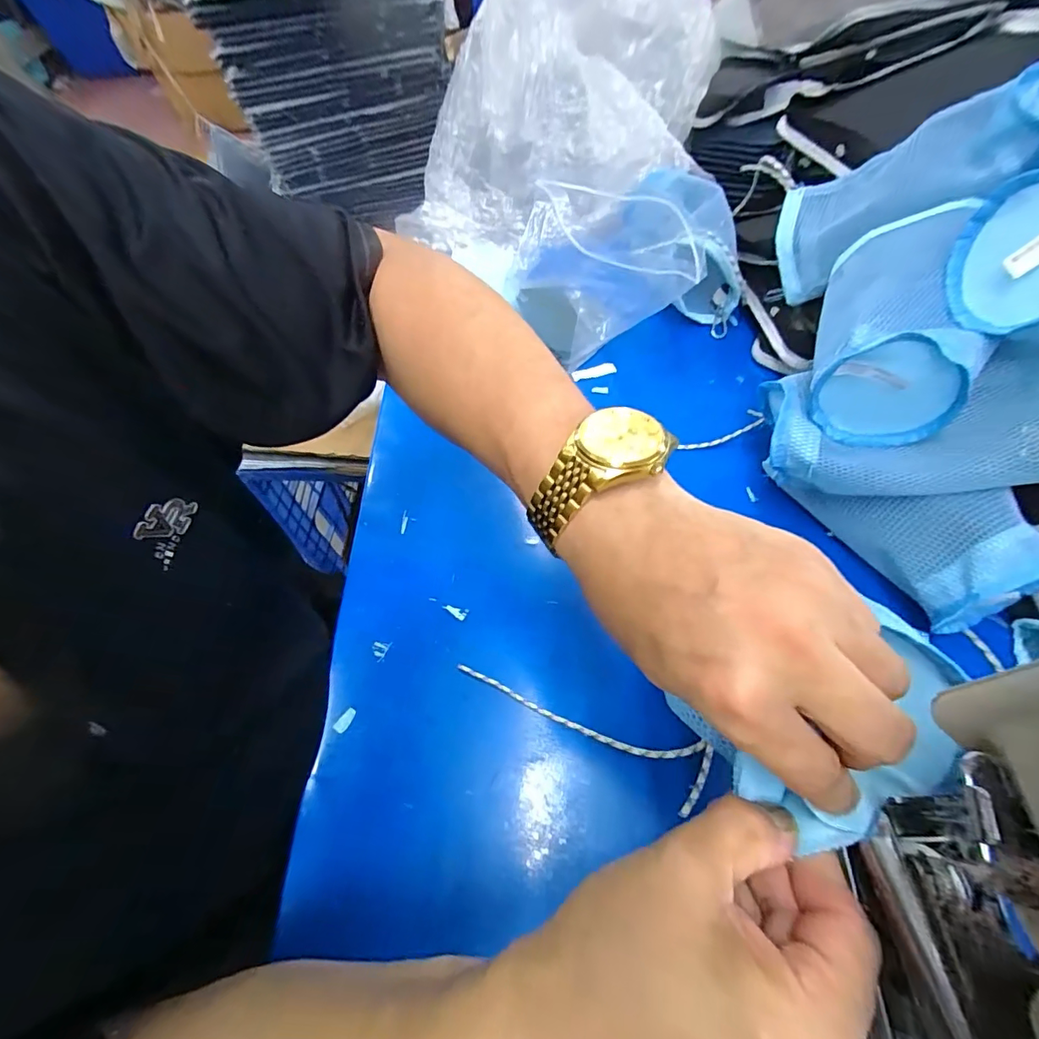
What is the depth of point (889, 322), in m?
0.355
